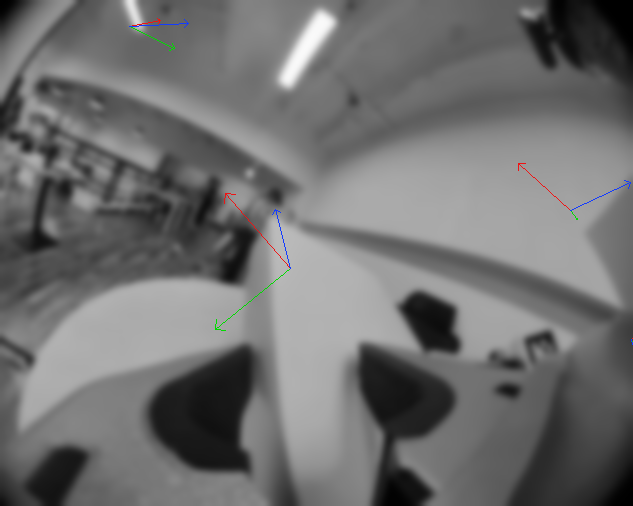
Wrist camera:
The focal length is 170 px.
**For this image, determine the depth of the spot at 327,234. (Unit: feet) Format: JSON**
{"answer_ft": 8.2}

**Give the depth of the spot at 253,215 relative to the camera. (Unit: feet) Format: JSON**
{"answer_ft": 7.0}

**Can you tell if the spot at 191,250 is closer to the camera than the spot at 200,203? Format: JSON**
{"answer": true}

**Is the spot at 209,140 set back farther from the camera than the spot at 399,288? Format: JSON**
{"answer": true}

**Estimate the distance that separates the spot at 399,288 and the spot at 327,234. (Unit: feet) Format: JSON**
{"answer_ft": 4.7}

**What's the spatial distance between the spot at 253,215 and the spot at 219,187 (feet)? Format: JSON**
{"answer_ft": 11.8}

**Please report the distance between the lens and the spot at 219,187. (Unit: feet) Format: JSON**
{"answer_ft": 15.0}

